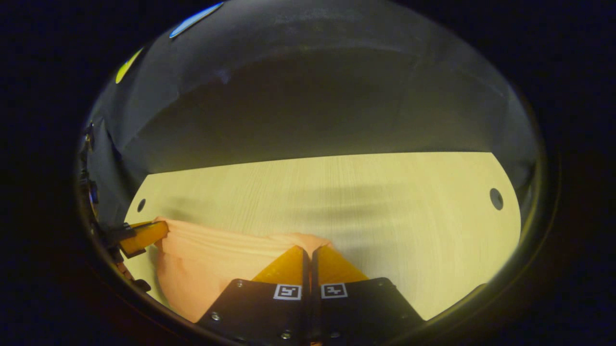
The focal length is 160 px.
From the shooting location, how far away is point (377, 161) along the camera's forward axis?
31.0 centimetres

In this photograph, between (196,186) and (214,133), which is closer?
(214,133)

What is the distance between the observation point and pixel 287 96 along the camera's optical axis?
0.675ft

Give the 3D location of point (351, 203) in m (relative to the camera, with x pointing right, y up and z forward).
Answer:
(0.072, -0.050, 0.249)

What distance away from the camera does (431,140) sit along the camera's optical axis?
271mm

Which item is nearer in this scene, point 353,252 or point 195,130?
point 353,252

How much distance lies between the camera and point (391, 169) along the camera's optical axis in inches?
11.28

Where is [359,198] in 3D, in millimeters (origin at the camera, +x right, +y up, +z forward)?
(87, -43, 253)

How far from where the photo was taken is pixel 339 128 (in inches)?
10.47

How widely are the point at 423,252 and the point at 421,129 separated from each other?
0.883ft

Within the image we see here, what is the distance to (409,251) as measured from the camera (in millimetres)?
164

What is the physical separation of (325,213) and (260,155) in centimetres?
21.2

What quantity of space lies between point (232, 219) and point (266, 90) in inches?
10.33

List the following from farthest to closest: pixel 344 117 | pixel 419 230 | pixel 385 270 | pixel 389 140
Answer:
pixel 389 140
pixel 344 117
pixel 419 230
pixel 385 270

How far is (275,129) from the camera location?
0.881ft

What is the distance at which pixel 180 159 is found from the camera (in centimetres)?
32.4

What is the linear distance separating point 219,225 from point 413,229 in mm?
343

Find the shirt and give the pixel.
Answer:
[206, 264]
